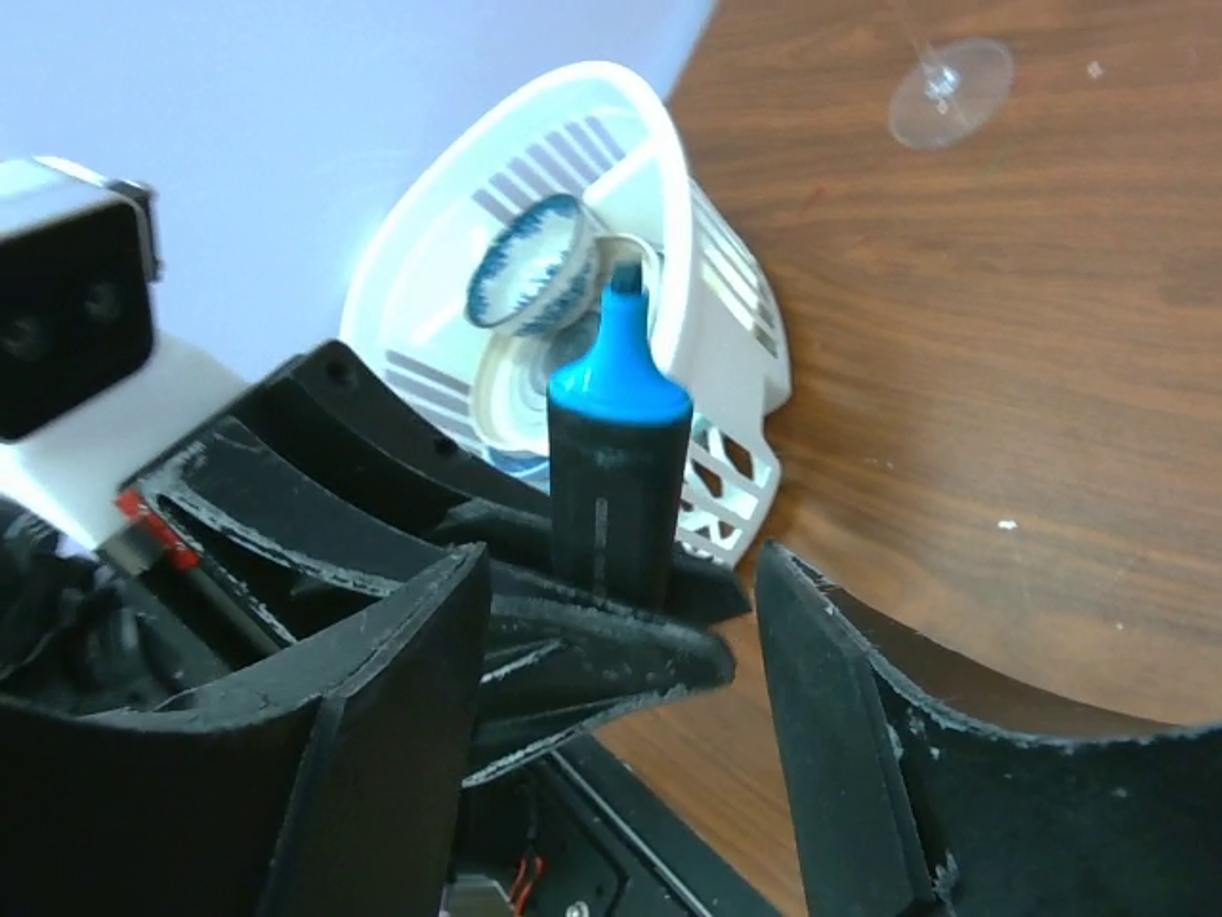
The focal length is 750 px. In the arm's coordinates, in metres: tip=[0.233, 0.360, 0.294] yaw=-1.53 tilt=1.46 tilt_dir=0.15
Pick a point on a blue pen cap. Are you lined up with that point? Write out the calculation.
Blue pen cap: at (617, 383)
Spot straight below the gripper: (619, 560)
Error right in the image: about 0.023 m
Error up in the image: about 0.018 m
Image right, in the arm's axes = (cos(yaw), sin(yaw)) = (cos(-1.53), sin(-1.53)) = (0.041, -0.999)
Image up, in the arm's axes = (-sin(yaw), cos(yaw)) = (0.999, 0.041)
Move = error right * image right + error up * image up = 0.023 * (0.041, -0.999) + 0.018 * (0.999, 0.041) = (0.019, -0.022) m
Target = tip + move = (0.233, 0.360) + (0.019, -0.022) = (0.252, 0.338) m
Distance to move = sqrt(0.019^2 + (-0.022)^2) = 0.029 m
Lined up (within 0.02 m)? 0.029 >= 0.02, so no
